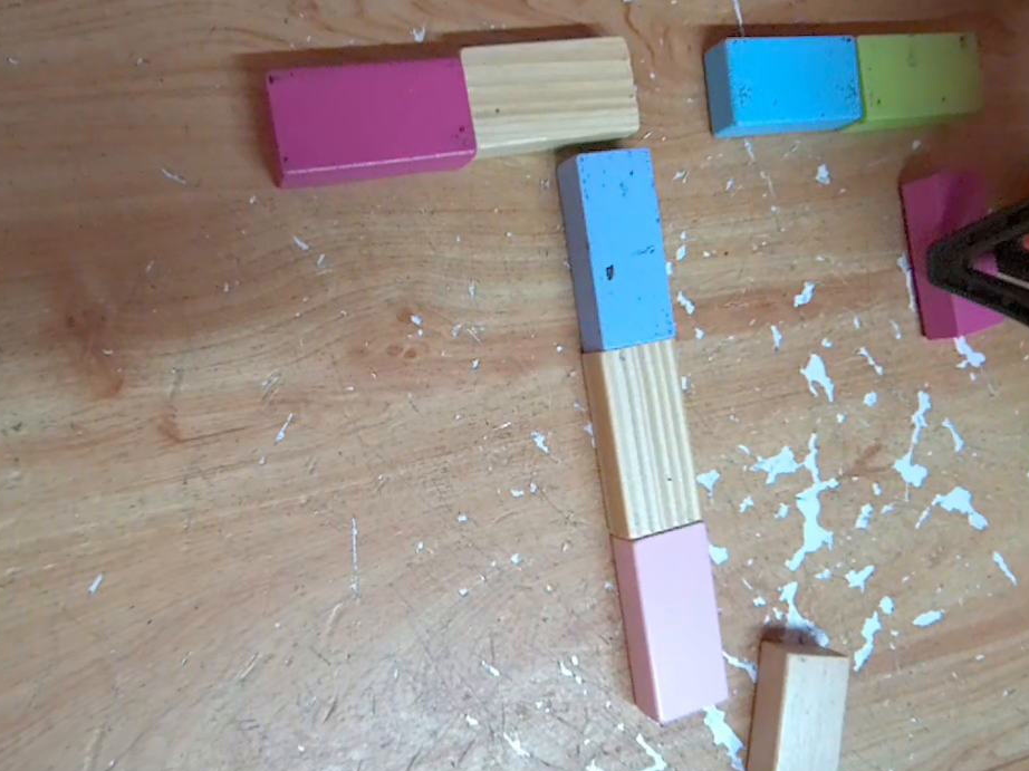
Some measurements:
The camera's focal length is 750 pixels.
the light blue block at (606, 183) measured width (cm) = 3.2
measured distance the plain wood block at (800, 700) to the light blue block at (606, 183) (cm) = 18.6
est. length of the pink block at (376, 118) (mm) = 59
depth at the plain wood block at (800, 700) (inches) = 10.7
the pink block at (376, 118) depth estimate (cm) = 22.1
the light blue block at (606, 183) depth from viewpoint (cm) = 24.6
